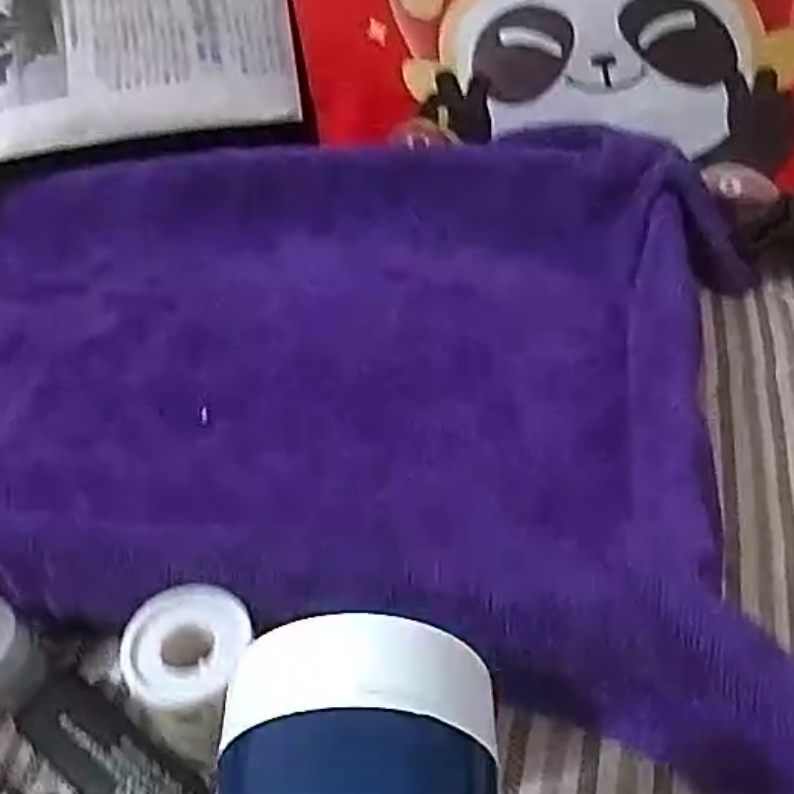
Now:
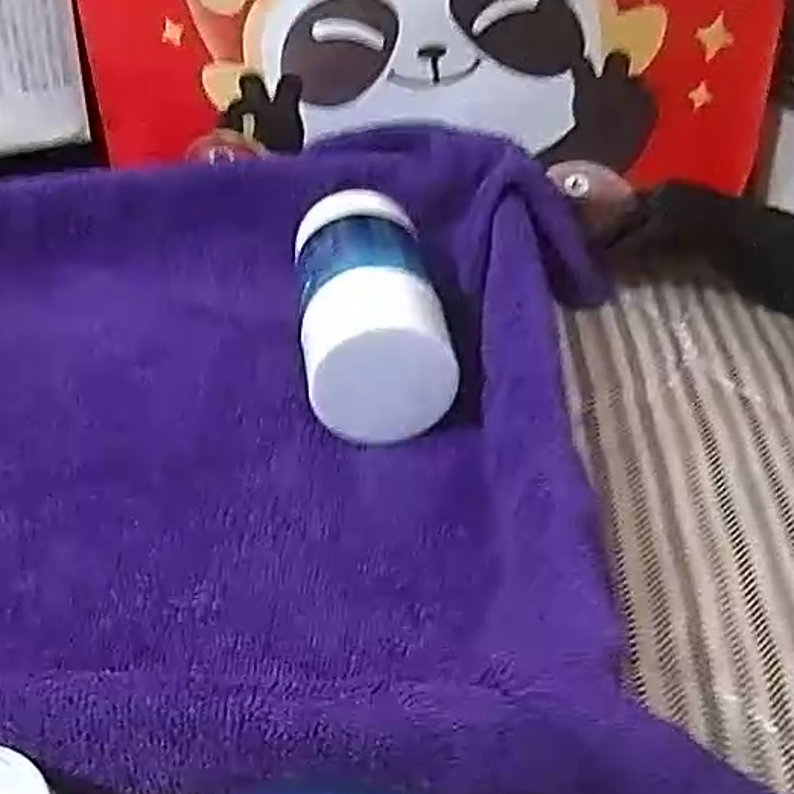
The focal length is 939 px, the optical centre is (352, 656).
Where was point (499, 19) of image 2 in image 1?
[662, 34]
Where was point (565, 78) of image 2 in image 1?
[719, 89]
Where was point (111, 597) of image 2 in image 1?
[308, 498]
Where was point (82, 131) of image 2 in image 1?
[296, 112]
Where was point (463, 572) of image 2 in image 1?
[601, 501]
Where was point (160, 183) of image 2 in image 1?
[363, 160]
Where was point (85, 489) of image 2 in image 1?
[291, 412]
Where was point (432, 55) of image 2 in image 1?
[604, 63]
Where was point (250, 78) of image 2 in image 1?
[445, 75]
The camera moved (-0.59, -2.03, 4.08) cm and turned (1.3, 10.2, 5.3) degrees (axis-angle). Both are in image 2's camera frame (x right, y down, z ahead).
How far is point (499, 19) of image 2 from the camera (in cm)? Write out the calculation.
Match in image 1: (662, 34)
Lens distortion: too large to triangulate
Depth: about 23.5 cm
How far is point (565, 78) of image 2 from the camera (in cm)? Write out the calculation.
Match in image 1: (719, 89)
Lens distortion: too large to triangulate
Depth: about 25.0 cm
